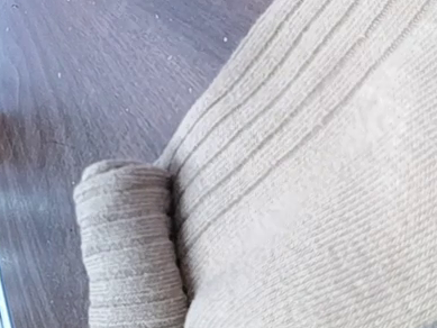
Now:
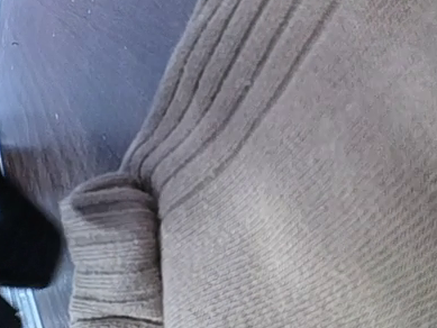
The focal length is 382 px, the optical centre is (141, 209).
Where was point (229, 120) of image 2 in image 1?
[264, 82]
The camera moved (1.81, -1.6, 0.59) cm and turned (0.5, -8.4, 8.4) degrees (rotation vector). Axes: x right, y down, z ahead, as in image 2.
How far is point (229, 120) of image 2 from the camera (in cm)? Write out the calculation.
Same point in image 1: (264, 82)
Lens distortion: too large to triangulate
Depth by eye: about 7.0 cm
